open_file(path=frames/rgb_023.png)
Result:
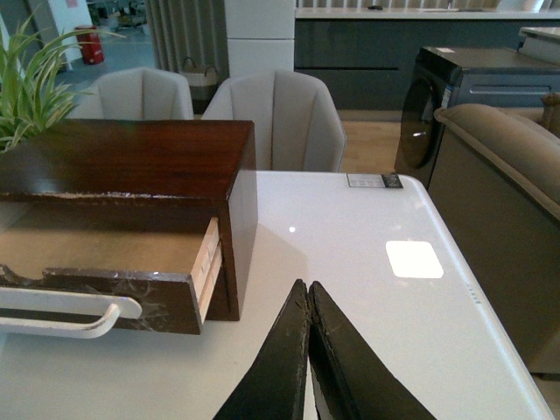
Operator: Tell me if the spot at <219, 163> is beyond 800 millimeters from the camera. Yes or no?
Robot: no
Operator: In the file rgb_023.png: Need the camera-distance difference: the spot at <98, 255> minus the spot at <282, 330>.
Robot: Estimated 352 millimeters.
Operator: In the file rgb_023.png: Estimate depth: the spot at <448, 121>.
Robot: Close to 1596 millimeters.
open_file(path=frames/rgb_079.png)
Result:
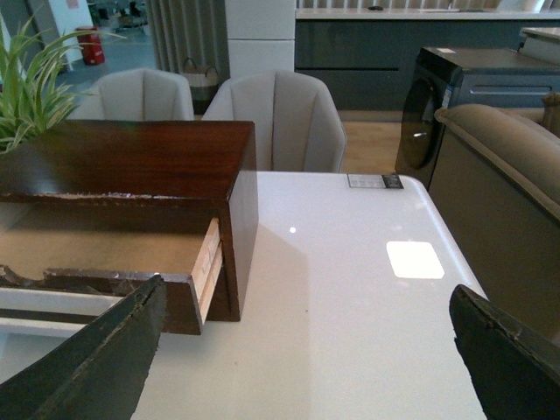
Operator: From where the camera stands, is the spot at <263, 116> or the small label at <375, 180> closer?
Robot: The nearer one is the small label at <375, 180>.
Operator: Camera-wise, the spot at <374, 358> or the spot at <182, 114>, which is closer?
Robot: The spot at <374, 358>, it seems.
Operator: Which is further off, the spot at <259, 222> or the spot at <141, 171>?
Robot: The spot at <259, 222> is the more distant one.
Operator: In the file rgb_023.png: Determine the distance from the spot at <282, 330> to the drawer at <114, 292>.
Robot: ~288 millimeters
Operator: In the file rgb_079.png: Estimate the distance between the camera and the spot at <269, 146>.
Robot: Approximately 1195 millimeters.
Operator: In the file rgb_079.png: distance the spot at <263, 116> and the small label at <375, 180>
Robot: They're about 453 millimeters apart.
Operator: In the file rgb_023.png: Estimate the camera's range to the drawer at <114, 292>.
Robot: Estimated at 317 millimeters.
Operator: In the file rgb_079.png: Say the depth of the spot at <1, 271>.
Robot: Approximately 323 millimeters.
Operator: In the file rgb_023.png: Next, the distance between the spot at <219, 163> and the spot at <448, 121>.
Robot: Best guess: 1472 millimeters.
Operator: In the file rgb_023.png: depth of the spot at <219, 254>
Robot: It's 418 millimeters away.
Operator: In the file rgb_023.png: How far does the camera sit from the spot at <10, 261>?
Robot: Estimated at 417 millimeters.
